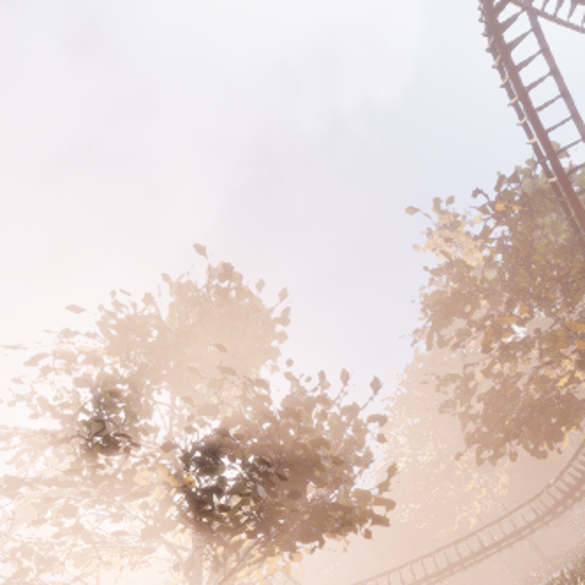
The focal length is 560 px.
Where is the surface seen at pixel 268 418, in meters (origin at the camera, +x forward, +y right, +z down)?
(12.96, -0.49, 2.97)

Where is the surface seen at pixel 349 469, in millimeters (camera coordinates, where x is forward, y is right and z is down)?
(14972, 1617, 4903)

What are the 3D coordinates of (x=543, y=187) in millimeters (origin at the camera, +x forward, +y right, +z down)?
(28548, 13164, -5356)

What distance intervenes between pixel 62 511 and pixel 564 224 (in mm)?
25676

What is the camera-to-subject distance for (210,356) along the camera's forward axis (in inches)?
715

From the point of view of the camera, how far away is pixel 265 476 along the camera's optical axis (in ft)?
42.8

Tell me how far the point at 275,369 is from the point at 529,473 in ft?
178

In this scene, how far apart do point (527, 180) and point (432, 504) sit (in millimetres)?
37777

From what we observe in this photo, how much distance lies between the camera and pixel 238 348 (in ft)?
62.9

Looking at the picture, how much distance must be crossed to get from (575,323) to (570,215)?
455cm

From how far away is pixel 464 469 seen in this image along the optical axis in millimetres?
51142

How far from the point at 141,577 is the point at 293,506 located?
4466cm

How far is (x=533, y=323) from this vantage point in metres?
63.9

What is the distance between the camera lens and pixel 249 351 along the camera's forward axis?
19054mm

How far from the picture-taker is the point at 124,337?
55.5 ft

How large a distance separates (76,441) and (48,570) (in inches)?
134

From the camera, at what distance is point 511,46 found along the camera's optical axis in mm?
21673

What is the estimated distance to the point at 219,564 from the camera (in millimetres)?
14332
